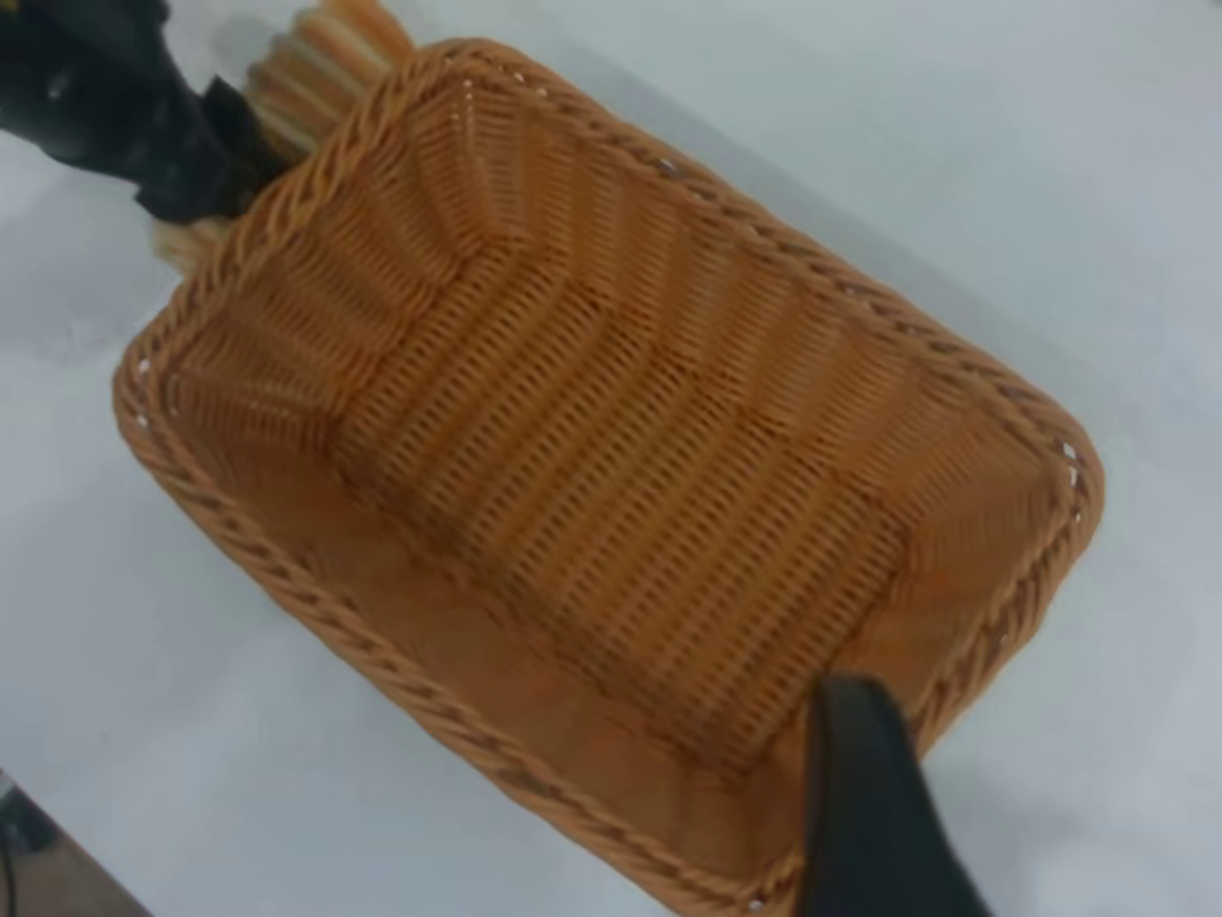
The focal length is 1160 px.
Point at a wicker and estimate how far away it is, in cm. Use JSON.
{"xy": [583, 449], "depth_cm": 46.3}
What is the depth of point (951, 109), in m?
0.503
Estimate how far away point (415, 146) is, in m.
0.435
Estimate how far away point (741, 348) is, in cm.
44.5
